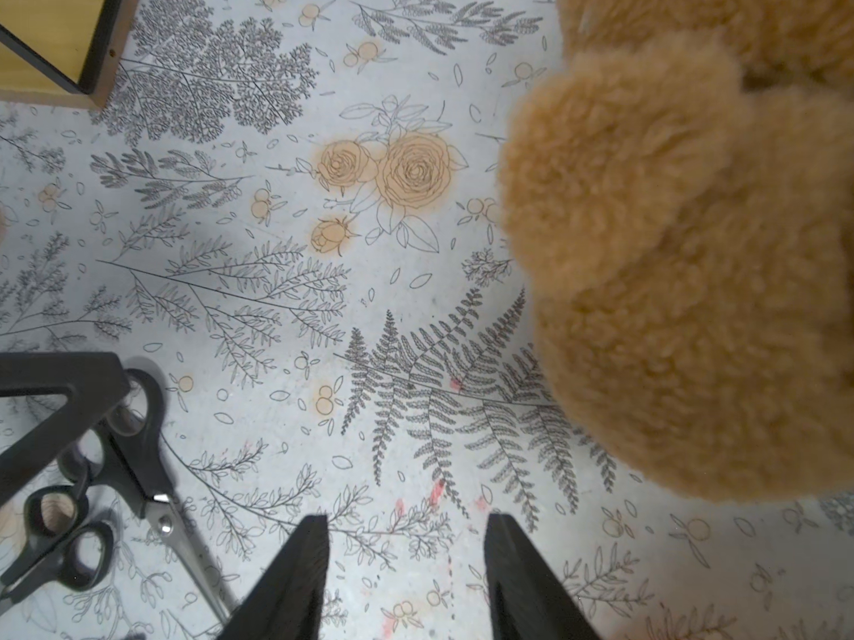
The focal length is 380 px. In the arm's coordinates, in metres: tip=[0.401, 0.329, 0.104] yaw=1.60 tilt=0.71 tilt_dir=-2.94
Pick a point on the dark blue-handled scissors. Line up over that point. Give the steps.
Dark blue-handled scissors: at (46, 562)
Where the gripper would land: (435, 479)
Offset right in the picture ≈ -0.199 m
Offset up in the picture ≈ -0.042 m
Picture right, in the arm's axes = (cos(yaw), sin(yaw)) = (cos(1.60), sin(1.60)) = (-0.029, 1.000)
Picture up, in the arm's axes = (-sin(yaw), cos(yaw)) = (-1.000, -0.029)
Move = offset right × picture right + offset up × picture up = -0.199 × (-0.029, 1.000) + (-0.042) × (-1.000, -0.029) = (0.048, -0.198) m
Goal = tip + move = (0.401, 0.329) + (0.048, -0.198) = (0.449, 0.131) m
Distance to move = √(0.048² + (-0.198)²) = 0.204 m
Lined up before moving (within 0.02 m)? 0.204 ≥ 0.02, so no
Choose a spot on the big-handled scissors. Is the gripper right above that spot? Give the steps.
Big-handled scissors: at (133, 470)
Where the gripper would land: (435, 479)
Offset right in the picture ≈ -0.156 m
Offset up in the picture ≈ 0.001 m
Picture right, in the arm's axes = (cos(yaw), sin(yaw)) = (cos(1.60), sin(1.60)) = (-0.029, 1.000)
Picture up, in the arm's axes = (-sin(yaw), cos(yaw)) = (-1.000, -0.029)
Move = offset right × picture right + offset up × picture up = -0.156 × (-0.029, 1.000) + 0.001 × (-1.000, -0.029) = (0.004, -0.156) m
Goal = tip + move = (0.401, 0.329) + (0.004, -0.156) = (0.405, 0.173) m
Distance to move = √(0.004² + (-0.156)²) = 0.156 m
Lined up (within 0.02 m)? 0.156 ≥ 0.02, so no
